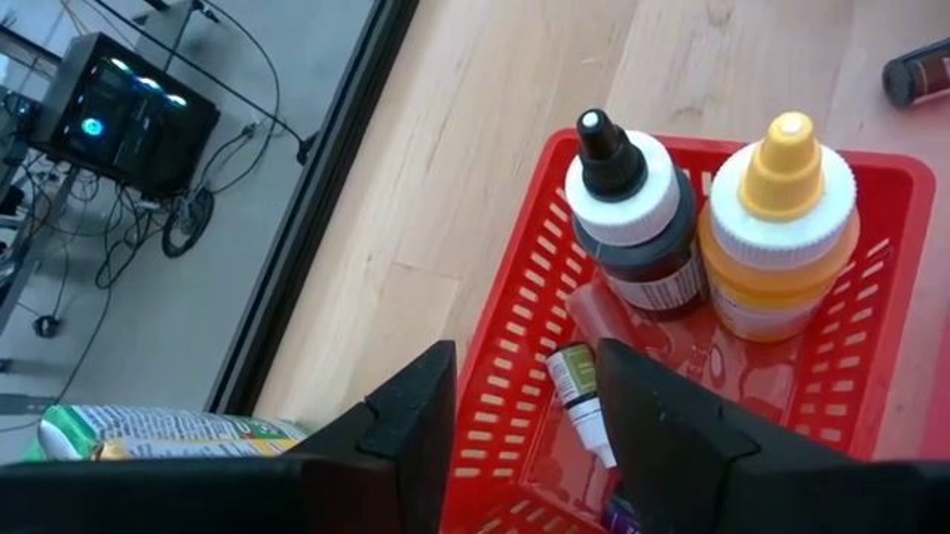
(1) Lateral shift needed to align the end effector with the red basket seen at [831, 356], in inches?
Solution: Right: 3.8in.
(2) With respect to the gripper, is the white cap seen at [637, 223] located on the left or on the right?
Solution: Right.
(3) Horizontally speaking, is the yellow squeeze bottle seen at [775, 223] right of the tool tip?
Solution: Yes.
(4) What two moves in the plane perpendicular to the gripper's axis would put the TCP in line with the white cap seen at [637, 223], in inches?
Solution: Right: 1.1in; up: 1.1in.
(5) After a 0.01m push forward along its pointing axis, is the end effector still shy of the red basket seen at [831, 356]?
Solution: Yes.
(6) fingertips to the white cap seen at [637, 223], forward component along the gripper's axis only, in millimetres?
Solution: 15mm.
